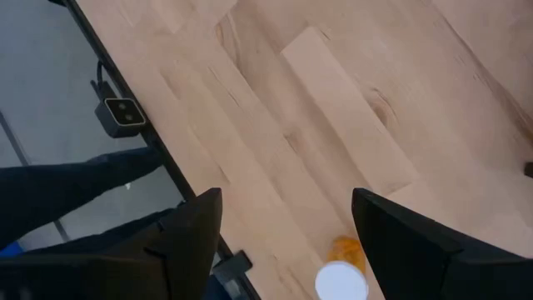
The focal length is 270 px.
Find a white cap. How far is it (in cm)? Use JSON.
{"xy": [341, 284], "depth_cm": 23.8}
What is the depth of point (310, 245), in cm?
31.3
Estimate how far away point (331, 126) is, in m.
0.286
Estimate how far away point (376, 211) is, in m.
0.087
